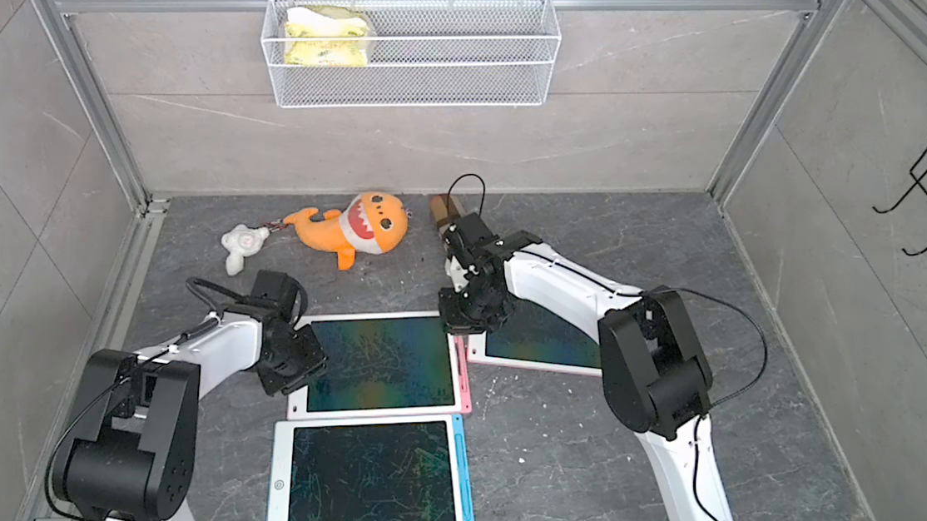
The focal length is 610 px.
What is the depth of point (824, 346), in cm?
98.8
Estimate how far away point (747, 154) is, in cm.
116.0
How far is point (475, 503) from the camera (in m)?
0.847
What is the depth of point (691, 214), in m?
1.203
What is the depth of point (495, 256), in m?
0.763
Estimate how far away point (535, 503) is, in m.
0.849
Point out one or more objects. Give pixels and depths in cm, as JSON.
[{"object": "blue framed writing tablet", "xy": [344, 485], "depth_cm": 86.0}, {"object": "orange shark plush toy", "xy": [370, 222], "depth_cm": 106.9}, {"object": "white small plush toy", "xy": [240, 243], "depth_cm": 110.0}]
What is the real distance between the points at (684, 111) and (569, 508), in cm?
72.6
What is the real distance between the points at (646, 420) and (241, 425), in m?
0.594
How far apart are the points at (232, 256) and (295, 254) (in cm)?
11.4
